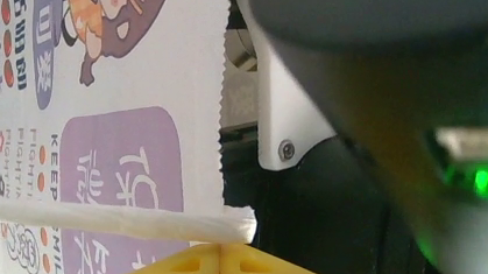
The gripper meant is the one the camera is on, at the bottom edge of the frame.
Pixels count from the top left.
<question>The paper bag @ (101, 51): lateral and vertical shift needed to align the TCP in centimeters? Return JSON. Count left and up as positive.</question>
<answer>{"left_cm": 3.7, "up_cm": 2.2}</answer>
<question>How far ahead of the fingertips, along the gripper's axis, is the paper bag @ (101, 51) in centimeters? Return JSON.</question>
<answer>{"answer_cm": 6.9}</answer>
